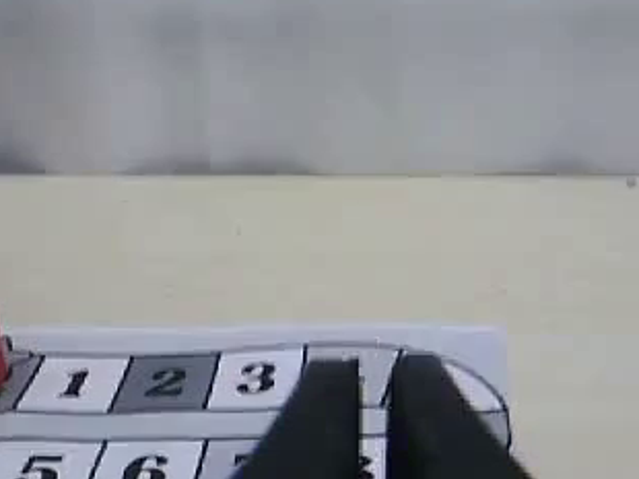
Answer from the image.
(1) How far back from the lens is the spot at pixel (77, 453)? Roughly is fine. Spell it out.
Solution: forty-seven centimetres
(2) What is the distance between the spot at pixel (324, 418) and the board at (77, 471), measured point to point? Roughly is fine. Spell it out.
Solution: thirty-eight centimetres
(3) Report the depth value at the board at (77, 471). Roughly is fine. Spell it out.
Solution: forty-six centimetres
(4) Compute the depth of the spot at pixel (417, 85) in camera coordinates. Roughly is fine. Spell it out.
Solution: seventy centimetres
